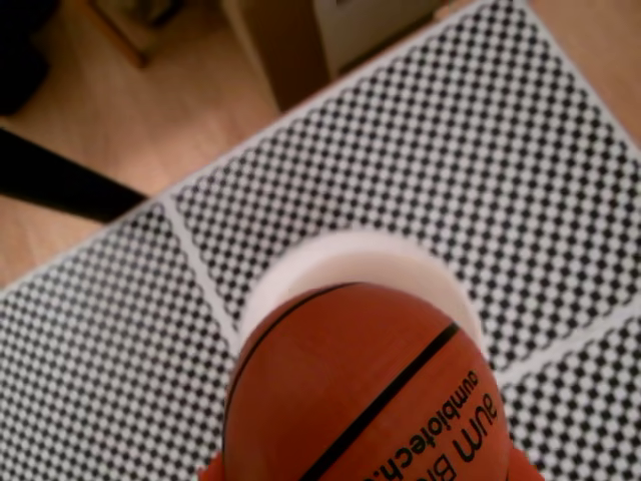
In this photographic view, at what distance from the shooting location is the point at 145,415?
255mm

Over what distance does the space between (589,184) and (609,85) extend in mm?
75

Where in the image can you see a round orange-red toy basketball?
(365, 390)

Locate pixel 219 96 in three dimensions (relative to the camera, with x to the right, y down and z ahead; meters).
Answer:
(-0.262, -0.394, 0.926)

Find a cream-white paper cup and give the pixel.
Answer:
[347,252]

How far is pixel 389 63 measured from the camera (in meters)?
0.259

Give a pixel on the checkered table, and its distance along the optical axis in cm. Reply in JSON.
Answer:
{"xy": [502, 149], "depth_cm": 23.7}

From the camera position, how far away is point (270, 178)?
0.855 feet

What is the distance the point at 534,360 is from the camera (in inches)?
8.57

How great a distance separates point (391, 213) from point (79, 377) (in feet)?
0.870

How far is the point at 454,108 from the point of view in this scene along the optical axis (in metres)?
0.247

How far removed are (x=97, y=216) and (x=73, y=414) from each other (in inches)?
6.08

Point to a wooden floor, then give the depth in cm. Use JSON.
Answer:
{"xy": [151, 110], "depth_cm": 94.9}

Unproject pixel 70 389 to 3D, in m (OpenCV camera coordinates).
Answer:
(-0.190, 0.110, 0.265)

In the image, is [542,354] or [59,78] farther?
[59,78]

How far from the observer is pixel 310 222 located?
0.836 feet

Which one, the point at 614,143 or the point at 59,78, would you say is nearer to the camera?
the point at 614,143

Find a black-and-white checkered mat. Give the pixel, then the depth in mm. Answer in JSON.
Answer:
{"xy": [481, 141], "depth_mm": 241}

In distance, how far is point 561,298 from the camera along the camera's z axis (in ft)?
0.729

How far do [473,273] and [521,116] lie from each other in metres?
0.112

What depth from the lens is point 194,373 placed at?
25.4 centimetres
